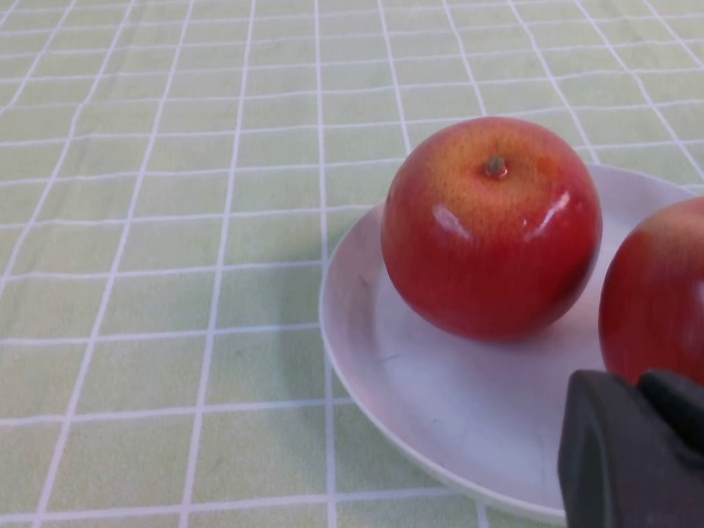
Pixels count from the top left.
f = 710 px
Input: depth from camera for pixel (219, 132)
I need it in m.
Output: 0.418 m
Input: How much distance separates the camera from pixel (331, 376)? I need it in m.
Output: 0.276 m
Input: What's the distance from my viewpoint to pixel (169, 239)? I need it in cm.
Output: 34.5 cm
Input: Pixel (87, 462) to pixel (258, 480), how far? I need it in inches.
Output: 2.4 in
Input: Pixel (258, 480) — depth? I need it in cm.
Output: 24.3 cm
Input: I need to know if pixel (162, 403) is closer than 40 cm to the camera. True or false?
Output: true
